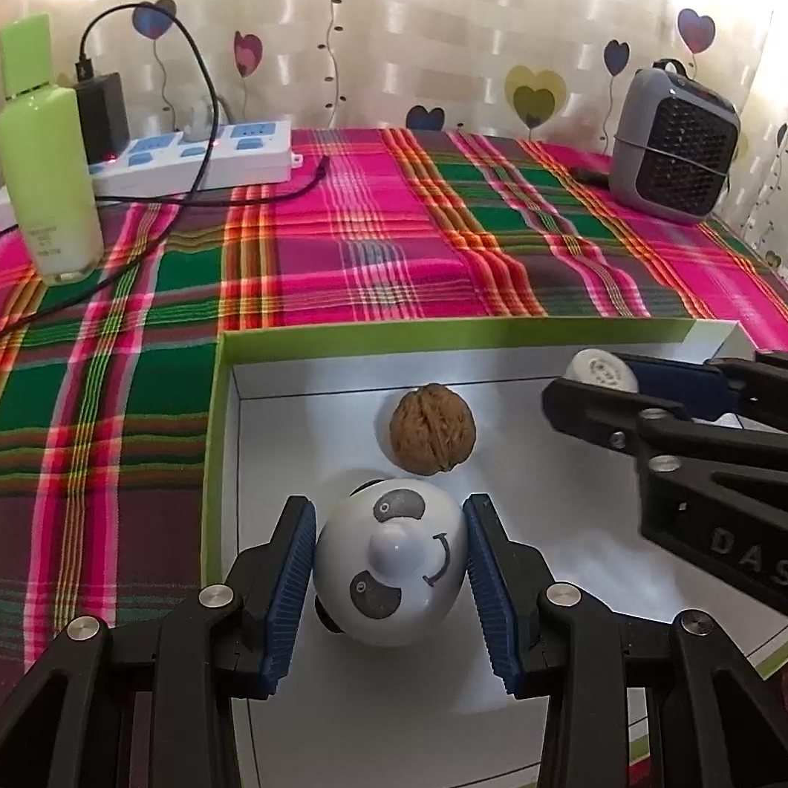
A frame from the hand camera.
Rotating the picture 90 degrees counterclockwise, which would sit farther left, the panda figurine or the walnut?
the walnut

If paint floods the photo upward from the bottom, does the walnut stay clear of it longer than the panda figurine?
yes

